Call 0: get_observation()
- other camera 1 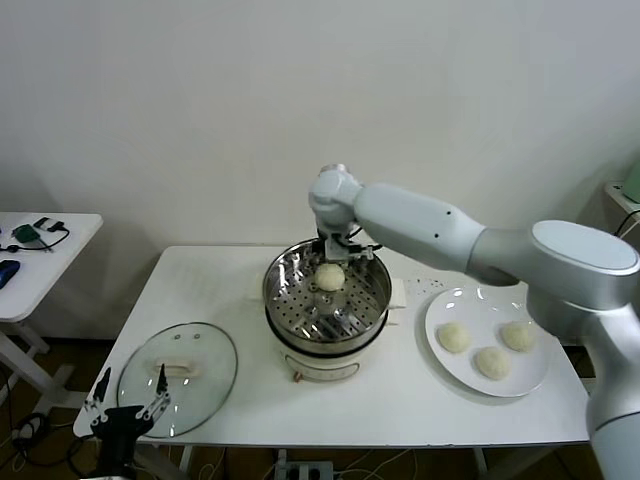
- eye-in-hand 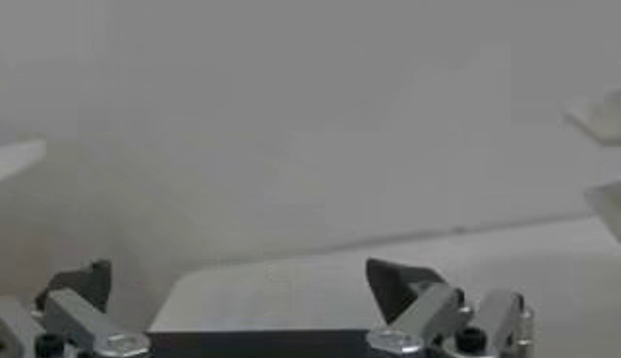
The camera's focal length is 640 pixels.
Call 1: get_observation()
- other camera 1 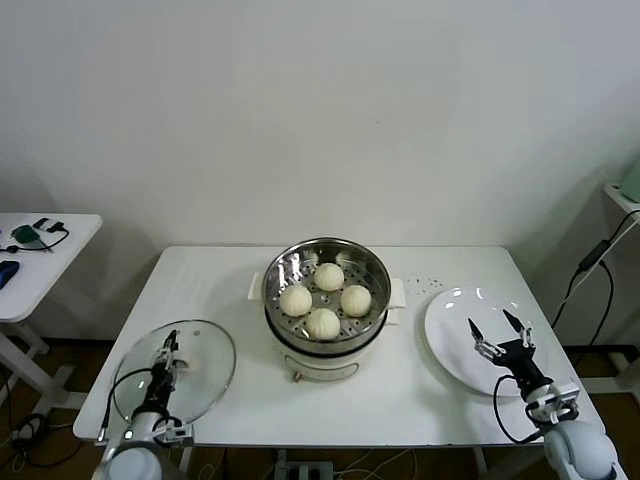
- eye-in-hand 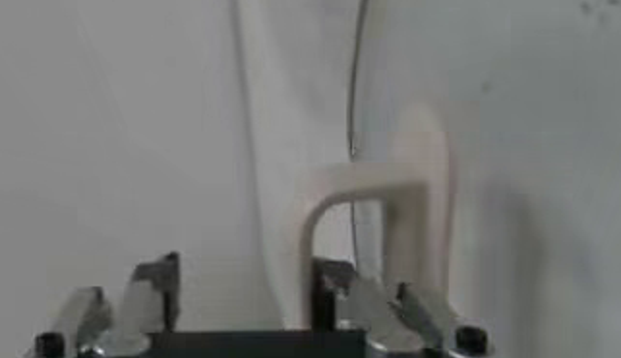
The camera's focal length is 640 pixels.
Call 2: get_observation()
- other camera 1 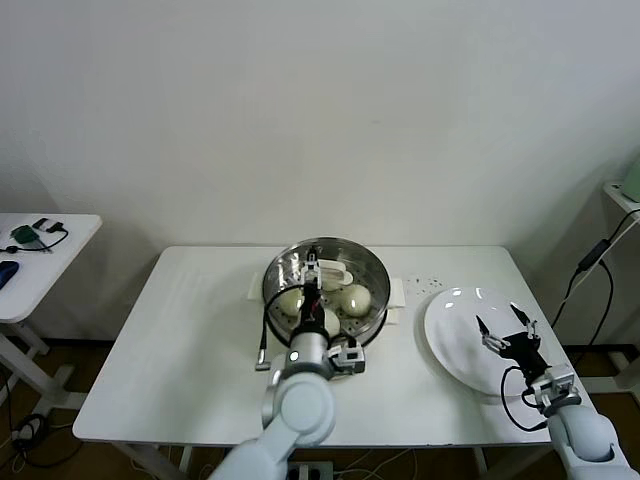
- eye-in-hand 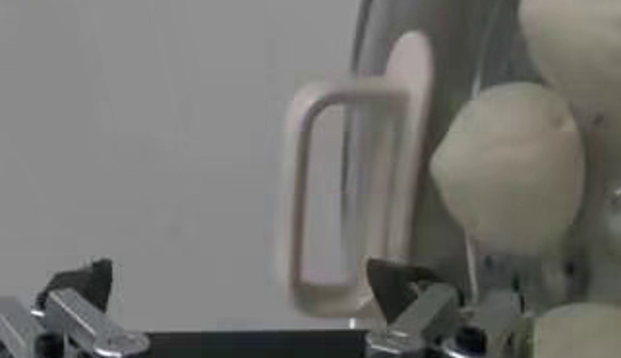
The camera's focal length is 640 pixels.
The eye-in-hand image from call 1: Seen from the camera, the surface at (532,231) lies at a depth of two hundred nineteen millimetres.
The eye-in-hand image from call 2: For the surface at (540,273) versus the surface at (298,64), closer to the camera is the surface at (540,273).
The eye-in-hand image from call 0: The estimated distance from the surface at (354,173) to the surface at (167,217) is two hundred forty-seven millimetres.
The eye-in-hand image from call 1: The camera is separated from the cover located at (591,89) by one hundred eighty-three millimetres.
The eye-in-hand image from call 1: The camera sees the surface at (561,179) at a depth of two hundred one millimetres.
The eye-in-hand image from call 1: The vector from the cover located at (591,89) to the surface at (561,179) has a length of thirty millimetres.
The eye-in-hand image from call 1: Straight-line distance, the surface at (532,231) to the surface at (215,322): five hundred thirty-seven millimetres.
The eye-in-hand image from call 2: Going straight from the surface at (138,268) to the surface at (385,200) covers two hundred ninety-nine millimetres.
